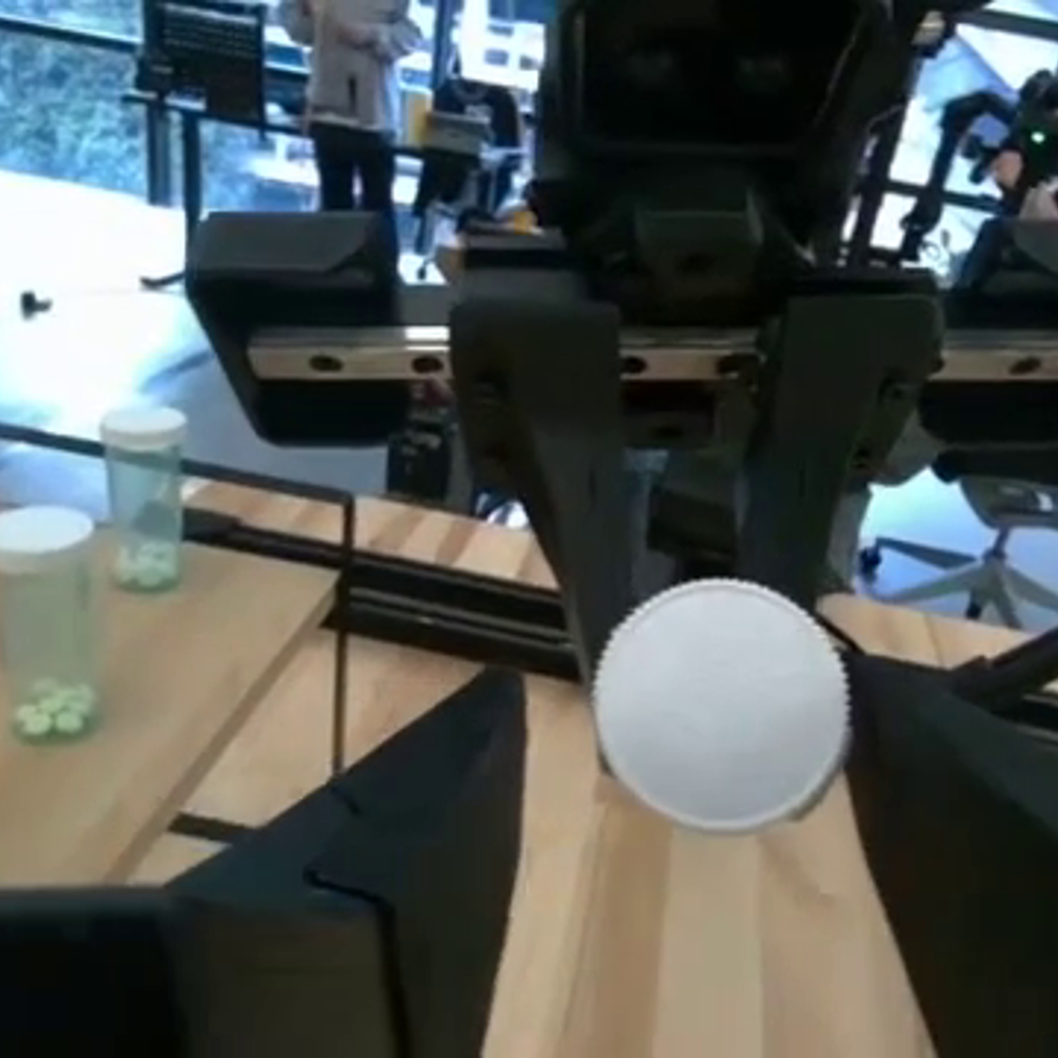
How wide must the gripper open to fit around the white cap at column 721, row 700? Roughly 2.7 centimeters
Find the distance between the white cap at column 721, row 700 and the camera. Roughly 10.2 centimeters
